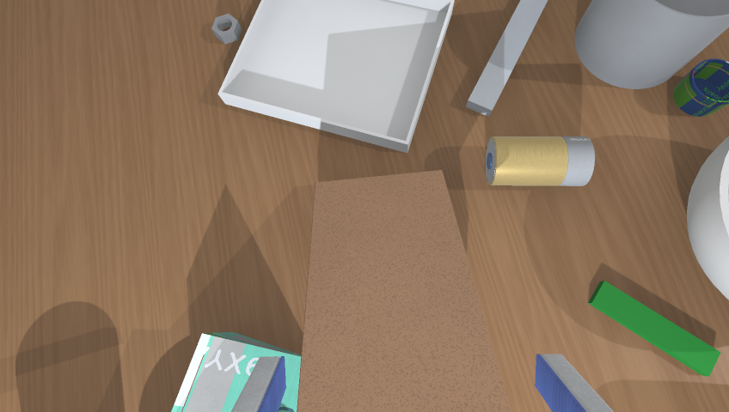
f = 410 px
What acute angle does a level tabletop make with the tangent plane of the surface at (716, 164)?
About 87 degrees.
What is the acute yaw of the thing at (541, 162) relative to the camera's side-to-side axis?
About 2 degrees.
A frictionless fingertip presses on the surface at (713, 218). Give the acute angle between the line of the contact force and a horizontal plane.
About 2 degrees.
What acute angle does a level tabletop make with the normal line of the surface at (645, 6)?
About 0 degrees.
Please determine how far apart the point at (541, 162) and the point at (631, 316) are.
About 11.0 cm.
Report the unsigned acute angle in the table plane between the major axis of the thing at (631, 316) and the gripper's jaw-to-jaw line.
About 36 degrees.
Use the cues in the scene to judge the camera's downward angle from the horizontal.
About 73 degrees.
